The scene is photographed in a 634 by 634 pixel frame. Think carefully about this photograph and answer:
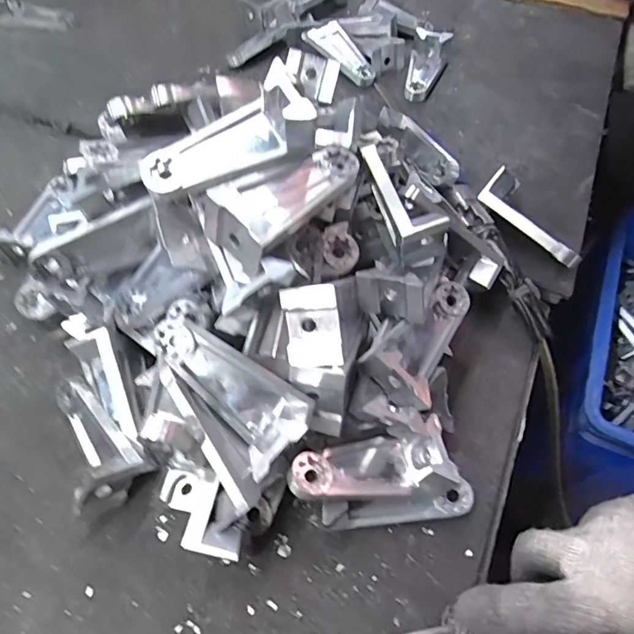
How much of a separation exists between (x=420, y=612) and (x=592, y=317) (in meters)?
0.45

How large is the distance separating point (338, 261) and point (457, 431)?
14.8 centimetres

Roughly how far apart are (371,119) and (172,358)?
0.980 ft

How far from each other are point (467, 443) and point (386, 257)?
0.482 feet

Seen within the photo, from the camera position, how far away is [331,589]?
11.21 inches

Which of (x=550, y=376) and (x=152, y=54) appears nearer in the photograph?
(x=550, y=376)

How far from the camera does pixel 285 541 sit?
297 millimetres

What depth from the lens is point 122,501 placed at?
304 mm

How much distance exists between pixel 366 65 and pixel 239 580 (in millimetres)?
524

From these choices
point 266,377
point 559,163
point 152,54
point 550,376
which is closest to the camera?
point 266,377

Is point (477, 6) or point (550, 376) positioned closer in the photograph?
point (550, 376)

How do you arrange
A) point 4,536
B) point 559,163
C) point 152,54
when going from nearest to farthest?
point 4,536 < point 559,163 < point 152,54

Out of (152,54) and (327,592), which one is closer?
(327,592)

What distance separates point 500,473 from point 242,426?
7.12 inches

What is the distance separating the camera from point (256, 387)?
0.872ft

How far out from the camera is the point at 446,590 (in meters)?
0.28

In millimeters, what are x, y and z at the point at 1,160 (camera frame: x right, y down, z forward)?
(-310, -154, 465)

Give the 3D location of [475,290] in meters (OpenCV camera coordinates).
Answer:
(0.121, -0.020, 0.362)

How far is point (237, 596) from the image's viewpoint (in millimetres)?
281

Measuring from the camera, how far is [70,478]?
12.44 inches

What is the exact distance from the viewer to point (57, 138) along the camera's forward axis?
0.48 meters

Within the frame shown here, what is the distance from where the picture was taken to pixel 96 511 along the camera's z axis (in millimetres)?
303

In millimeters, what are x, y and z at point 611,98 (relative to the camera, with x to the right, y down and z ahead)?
(332, -247, 536)
